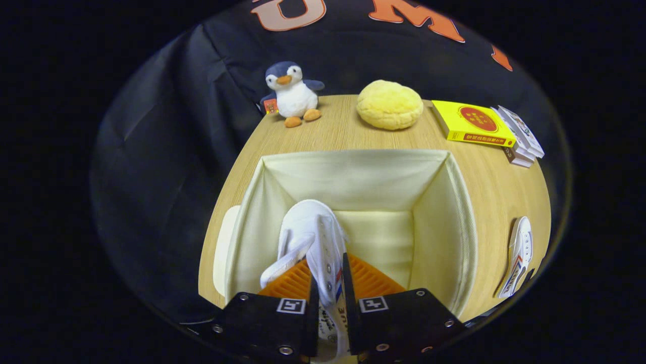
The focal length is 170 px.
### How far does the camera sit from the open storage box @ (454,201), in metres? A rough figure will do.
It's 0.12 metres away.

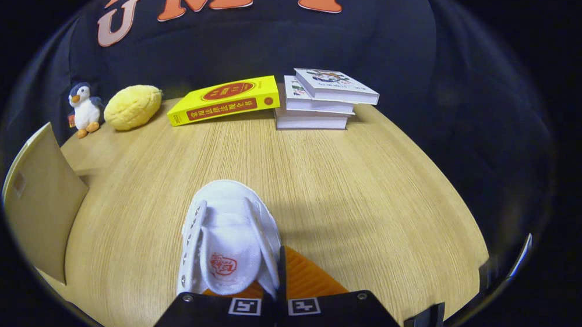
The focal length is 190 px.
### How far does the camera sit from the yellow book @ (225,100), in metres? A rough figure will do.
It's 0.37 metres away.

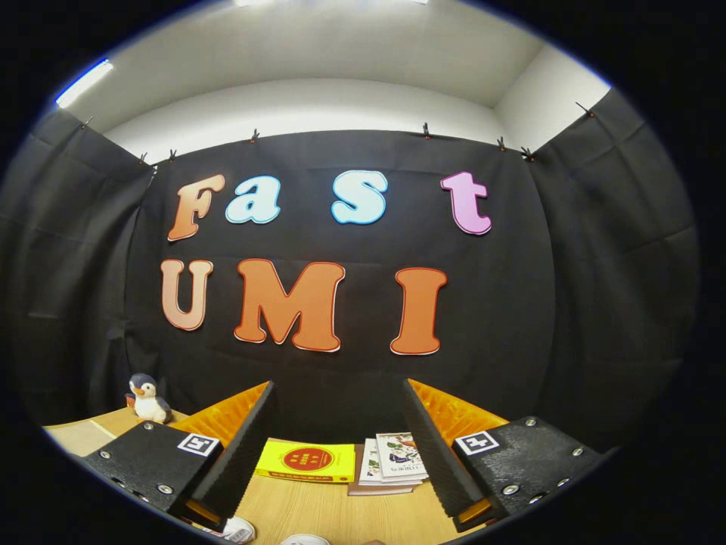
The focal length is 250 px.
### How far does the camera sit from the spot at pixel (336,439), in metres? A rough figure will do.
It's 0.67 metres away.

